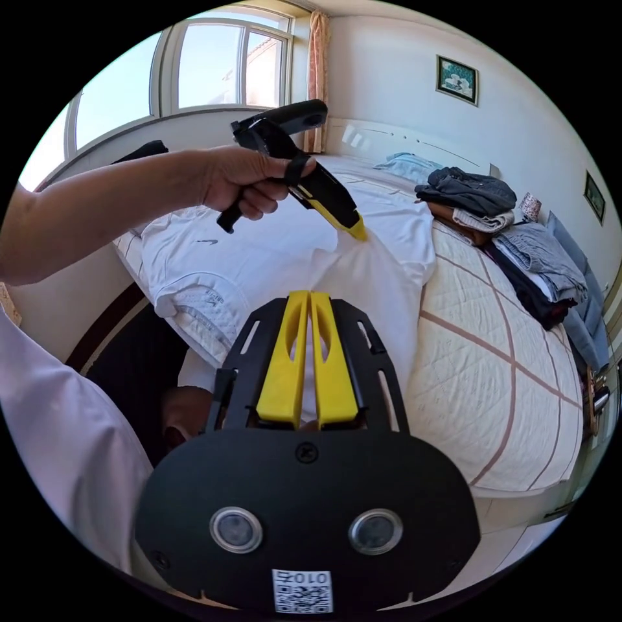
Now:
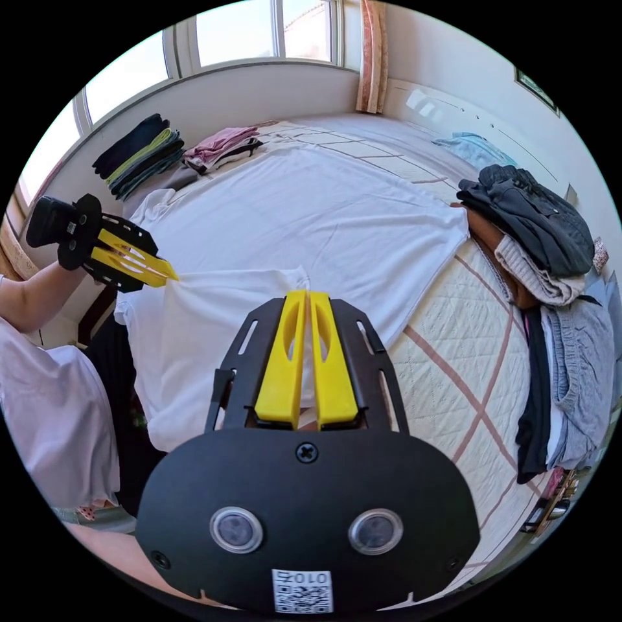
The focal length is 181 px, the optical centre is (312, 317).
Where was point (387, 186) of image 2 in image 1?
[373, 197]
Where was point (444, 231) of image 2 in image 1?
[419, 216]
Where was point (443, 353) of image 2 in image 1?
[457, 263]
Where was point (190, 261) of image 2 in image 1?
[273, 232]
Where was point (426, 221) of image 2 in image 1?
[406, 212]
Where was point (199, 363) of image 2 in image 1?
[333, 286]
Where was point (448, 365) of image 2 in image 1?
[462, 267]
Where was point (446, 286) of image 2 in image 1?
[437, 238]
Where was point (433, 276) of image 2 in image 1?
[430, 233]
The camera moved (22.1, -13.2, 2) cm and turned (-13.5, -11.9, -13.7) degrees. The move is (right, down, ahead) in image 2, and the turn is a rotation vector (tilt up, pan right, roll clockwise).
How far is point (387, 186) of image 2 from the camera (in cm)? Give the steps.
In image 1: (373, 197)
Lens distortion: too large to triangulate
Depth by eye ≈ 32.6 cm
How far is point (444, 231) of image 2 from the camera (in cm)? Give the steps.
In image 1: (419, 216)
Lens distortion: too large to triangulate
Depth by eye ≈ 27.0 cm
